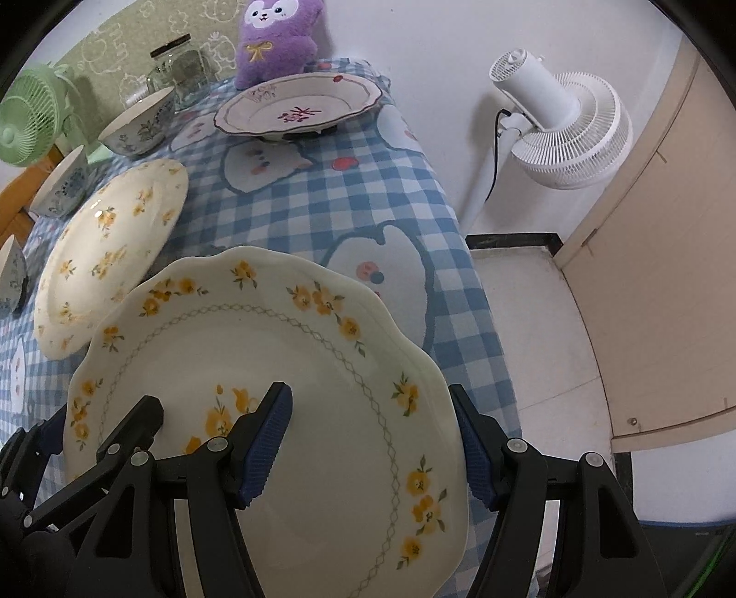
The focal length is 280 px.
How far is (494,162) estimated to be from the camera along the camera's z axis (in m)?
0.467

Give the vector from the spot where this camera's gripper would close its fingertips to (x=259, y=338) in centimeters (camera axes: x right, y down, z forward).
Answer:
(-5.5, -2.5, 0.6)

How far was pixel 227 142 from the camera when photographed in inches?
9.41

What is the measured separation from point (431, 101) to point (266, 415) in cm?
65.9

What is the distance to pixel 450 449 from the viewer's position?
8.5 centimetres

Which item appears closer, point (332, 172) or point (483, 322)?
point (483, 322)

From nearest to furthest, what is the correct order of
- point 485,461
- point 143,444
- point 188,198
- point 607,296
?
point 485,461
point 143,444
point 188,198
point 607,296

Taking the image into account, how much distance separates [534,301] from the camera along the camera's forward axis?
0.986 m

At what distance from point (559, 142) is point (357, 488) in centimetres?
55.2

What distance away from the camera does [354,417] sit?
4.62 inches

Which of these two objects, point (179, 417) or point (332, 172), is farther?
point (332, 172)

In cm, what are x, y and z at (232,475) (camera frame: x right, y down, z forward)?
(-3.8, 4.5, 6.5)

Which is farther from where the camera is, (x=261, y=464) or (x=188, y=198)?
(x=188, y=198)

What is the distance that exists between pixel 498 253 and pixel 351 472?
116.0cm

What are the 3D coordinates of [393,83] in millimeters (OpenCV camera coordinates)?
(55, -472, 430)

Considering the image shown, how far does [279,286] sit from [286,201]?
3.86 inches

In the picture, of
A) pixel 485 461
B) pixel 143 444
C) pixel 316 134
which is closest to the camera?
pixel 485 461

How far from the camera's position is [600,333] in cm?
84.5

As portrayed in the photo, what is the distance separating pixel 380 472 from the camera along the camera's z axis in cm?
10.6

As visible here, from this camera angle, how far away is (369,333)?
0.115 m

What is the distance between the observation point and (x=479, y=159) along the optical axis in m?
0.642

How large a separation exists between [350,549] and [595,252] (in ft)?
3.906

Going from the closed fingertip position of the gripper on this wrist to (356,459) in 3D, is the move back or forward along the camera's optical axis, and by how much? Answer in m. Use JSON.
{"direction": "back", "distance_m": 0.018}

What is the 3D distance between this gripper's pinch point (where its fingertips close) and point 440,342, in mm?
51

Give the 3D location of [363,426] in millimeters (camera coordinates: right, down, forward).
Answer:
(-1, 47, 115)

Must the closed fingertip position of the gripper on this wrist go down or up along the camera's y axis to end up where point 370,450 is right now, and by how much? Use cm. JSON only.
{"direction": "down", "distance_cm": 2.1}

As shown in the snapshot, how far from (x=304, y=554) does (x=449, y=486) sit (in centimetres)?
8.0
